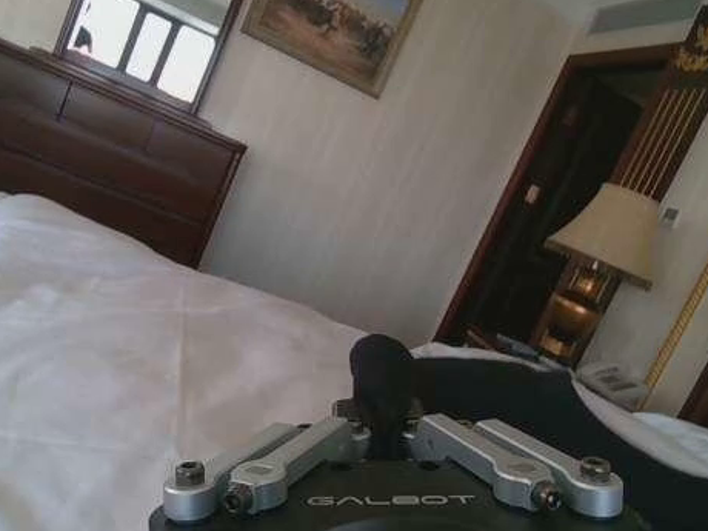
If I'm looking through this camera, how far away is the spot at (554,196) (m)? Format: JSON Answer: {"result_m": 3.55}
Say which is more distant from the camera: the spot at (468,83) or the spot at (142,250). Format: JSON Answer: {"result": "spot at (468,83)"}
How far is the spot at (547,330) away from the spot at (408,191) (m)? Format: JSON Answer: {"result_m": 1.28}
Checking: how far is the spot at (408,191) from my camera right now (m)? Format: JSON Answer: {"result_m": 3.49}
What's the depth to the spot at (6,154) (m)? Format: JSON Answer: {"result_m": 2.40}
